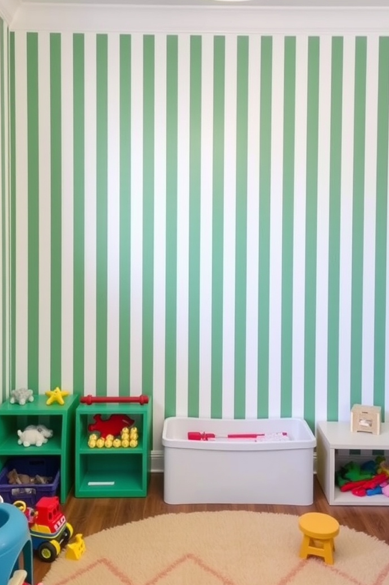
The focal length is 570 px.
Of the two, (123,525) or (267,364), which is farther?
(267,364)

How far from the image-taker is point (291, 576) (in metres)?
2.27

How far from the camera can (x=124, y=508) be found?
2881 mm

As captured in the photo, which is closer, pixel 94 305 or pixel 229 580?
pixel 229 580

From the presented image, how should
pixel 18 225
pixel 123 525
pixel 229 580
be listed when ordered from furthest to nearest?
1. pixel 18 225
2. pixel 123 525
3. pixel 229 580

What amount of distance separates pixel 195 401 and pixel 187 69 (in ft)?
6.09

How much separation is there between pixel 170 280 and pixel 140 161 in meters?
0.68

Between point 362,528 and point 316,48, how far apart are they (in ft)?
8.14

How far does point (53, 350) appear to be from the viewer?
10.6 ft

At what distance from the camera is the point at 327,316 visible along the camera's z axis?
3193 millimetres

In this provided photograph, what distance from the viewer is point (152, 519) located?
2.74 meters

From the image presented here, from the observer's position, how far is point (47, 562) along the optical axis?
2388 millimetres

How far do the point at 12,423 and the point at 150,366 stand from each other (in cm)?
80

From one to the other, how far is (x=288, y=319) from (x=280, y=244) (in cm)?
42

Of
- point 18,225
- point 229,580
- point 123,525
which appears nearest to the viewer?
point 229,580

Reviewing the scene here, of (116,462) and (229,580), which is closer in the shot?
(229,580)

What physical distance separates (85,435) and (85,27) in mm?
2233

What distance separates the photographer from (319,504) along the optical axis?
290cm

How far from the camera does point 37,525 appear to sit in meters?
2.42

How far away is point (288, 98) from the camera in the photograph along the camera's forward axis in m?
3.10

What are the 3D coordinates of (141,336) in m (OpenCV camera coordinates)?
(-0.30, 0.24, 3.22)

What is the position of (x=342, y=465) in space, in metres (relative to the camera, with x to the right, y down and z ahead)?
(0.84, 0.97, 3.20)

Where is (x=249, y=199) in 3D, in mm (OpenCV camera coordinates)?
(307, -525, 3149)
